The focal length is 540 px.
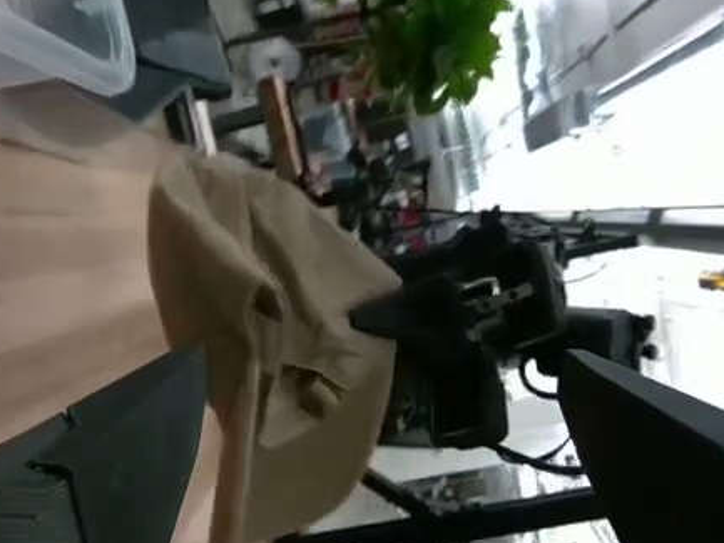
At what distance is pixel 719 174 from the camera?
135.67 inches

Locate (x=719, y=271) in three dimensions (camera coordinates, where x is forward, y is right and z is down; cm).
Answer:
(357.6, 236.0, 0.1)

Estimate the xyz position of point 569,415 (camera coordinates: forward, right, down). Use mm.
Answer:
(105, 40, 28)

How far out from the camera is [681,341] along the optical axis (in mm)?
4005

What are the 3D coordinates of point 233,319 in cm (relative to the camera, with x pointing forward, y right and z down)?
(23.3, -5.6, 2.1)

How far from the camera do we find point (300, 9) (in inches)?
160.67

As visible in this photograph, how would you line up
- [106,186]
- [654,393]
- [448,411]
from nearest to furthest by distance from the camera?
[654,393] < [448,411] < [106,186]

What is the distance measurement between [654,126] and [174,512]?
4526mm

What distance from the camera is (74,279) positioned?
42.0 cm

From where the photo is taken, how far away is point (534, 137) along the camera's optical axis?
4.859 meters

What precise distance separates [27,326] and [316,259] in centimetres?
21.1

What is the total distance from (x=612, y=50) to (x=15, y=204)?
4845 mm

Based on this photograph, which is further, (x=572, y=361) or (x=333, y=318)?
(x=333, y=318)

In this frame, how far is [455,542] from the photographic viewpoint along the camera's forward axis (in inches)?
27.92

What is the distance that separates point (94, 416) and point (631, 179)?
4.646 m

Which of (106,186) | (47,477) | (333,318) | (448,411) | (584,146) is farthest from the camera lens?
(584,146)

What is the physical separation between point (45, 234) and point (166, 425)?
38.0 cm

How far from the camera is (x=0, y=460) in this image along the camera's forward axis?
2.34 inches

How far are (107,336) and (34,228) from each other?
0.350 feet

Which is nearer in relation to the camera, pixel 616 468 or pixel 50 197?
pixel 616 468

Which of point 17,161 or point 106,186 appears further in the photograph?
point 106,186

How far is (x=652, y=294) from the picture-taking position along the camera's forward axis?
4218 mm

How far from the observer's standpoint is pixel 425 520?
0.725 meters
